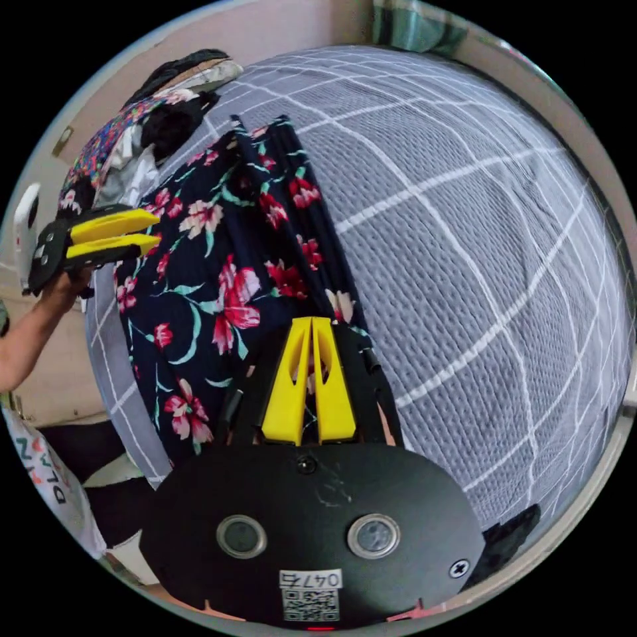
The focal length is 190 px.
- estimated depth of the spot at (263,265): 17.6 cm
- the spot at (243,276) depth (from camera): 17.7 cm
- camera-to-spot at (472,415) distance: 14.1 cm
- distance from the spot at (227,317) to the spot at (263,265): 6.4 cm
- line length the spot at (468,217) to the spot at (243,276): 26.2 cm
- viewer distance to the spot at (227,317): 17.8 cm
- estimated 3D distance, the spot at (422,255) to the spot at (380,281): 5.2 cm
